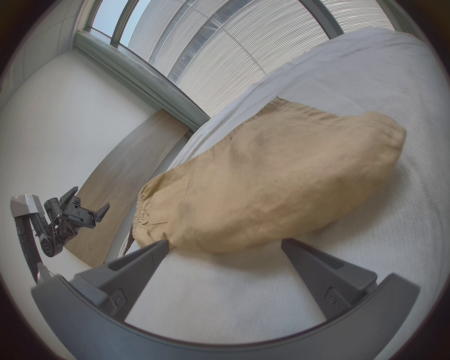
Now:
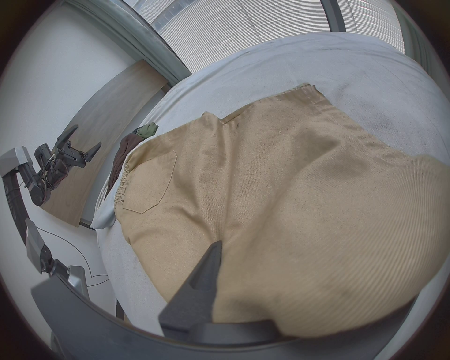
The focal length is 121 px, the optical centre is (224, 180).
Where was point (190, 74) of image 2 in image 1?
[208, 118]
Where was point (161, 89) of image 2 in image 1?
[183, 136]
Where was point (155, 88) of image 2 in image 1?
[178, 136]
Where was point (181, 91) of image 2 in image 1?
[201, 137]
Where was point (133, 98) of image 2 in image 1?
[157, 147]
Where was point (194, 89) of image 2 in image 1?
[213, 135]
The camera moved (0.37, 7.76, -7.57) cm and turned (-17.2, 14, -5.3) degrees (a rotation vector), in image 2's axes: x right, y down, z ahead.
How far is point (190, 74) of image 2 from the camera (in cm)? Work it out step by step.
Same point in image 1: (208, 118)
Lens distortion: too large to triangulate
Depth by eye ≈ 92.5 cm
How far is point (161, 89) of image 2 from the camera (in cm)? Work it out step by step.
Same point in image 1: (183, 136)
Lens distortion: too large to triangulate
Depth by eye ≈ 98.7 cm
